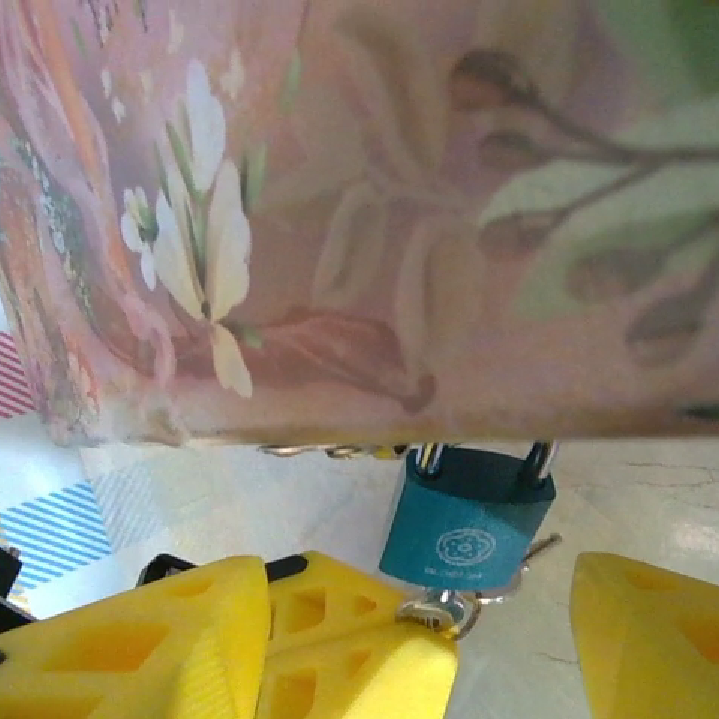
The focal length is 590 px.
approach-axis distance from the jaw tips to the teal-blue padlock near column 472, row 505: 1.2 centimetres
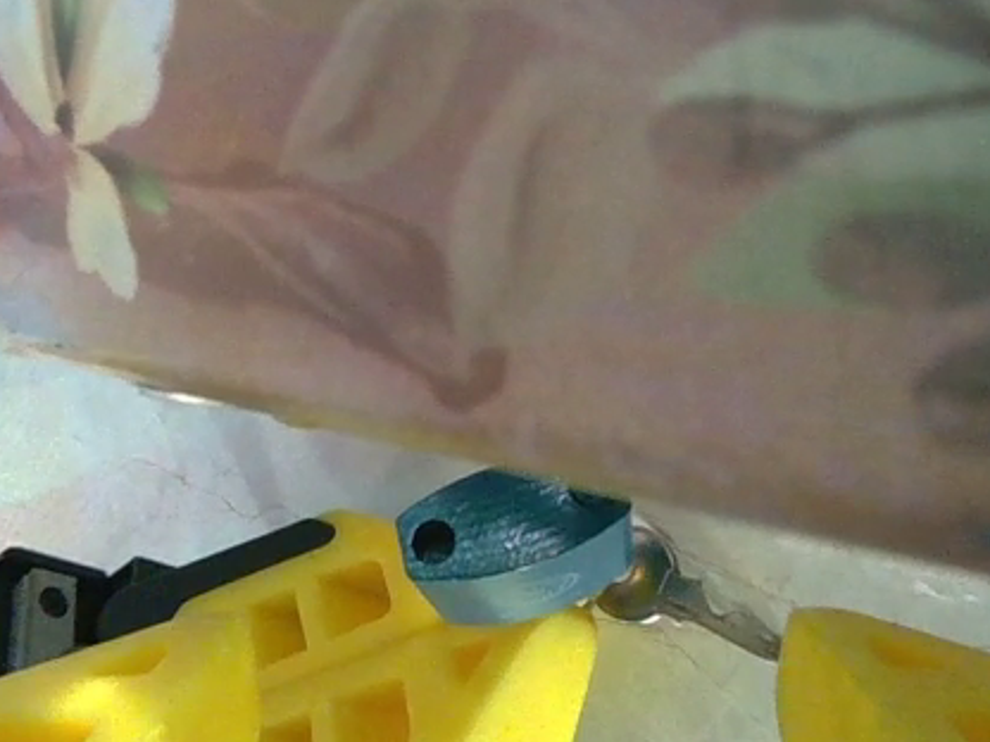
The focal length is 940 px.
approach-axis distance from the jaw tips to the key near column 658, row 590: 4.0 centimetres
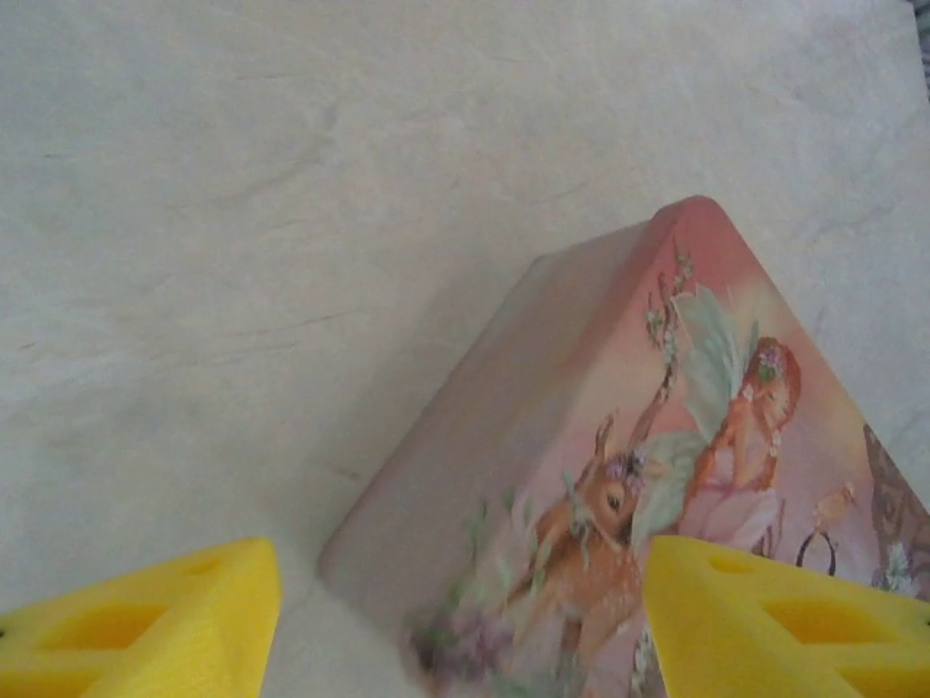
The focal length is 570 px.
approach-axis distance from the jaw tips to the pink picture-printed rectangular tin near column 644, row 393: 8.1 centimetres
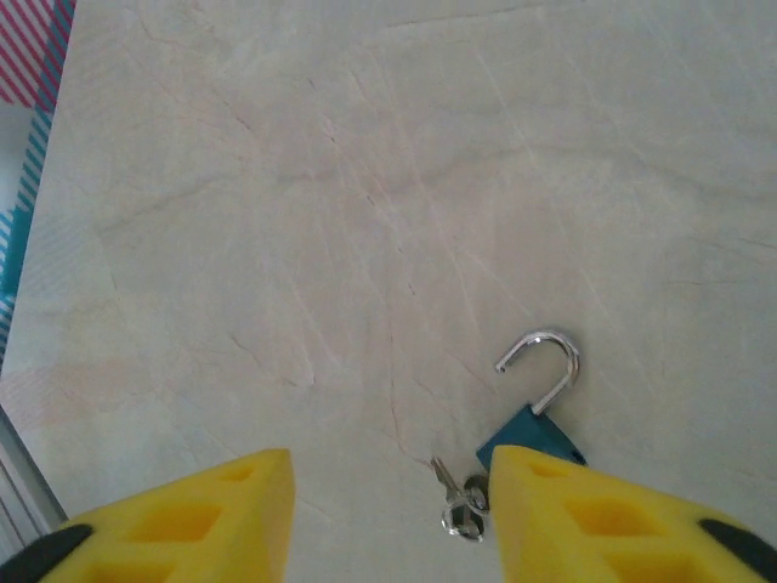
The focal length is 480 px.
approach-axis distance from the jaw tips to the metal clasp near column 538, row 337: 6.3 centimetres
